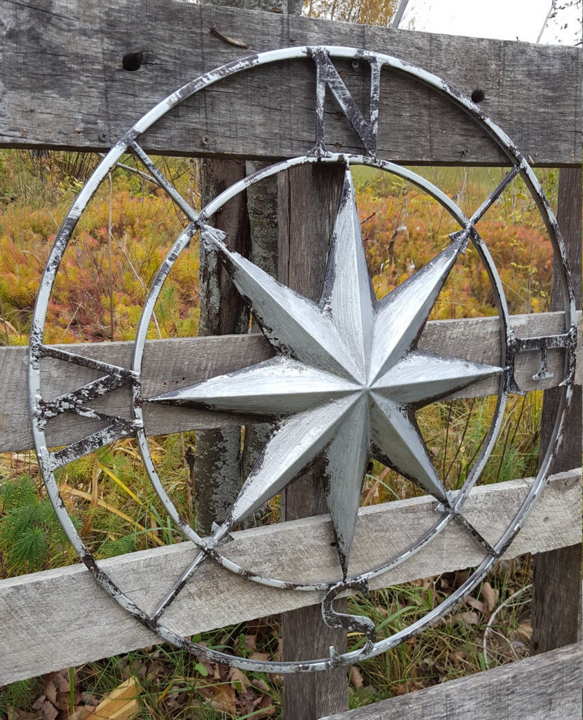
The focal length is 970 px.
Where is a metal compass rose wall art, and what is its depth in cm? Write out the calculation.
Location: (313, 367)
Endpoints: (219, 661), (409, 65)
Apparent size = √((409 - 219)² + (661 - 65)²) = 626 px
Actual size ≈ 61.3 cm
Distance from the camera = focal length × actual size / apparent size = 970 × 61.3 / 626 = 95.0 cm
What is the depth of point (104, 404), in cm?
90.5
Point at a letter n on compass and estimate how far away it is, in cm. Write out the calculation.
Location: (345, 101)
Endpoints: (320, 48), (372, 156)
Apparent size = √((372 - 320)² + (156 - 48)²) = 120 px
Actual size ≈ 11.7 cm
Distance from the camera = focal length × actual size / apparent size = 970 × 11.7 / 120 = 94.6 cm
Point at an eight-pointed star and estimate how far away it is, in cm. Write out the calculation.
Location: (336, 374)
Endpoints: (345, 575), (347, 169)
Apparent size = √((347 - 345)² + (575 - 169)²) = 406 px
Actual size ≈ 39.8 cm
Distance from the camera = focal length × actual size / apparent size = 970 × 39.8 / 406 = 95.1 cm
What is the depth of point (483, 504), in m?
1.11
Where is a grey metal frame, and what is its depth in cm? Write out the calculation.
Location: (197, 224)
Endpoints: (180, 643), (400, 64)
Apparent size = √((400 - 180)² + (643 - 64)²) = 619 px
Actual size ≈ 60.6 cm
Distance from the camera = focal length × actual size / apparent size = 970 × 60.6 / 619 = 95.0 cm
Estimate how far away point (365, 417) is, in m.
0.96
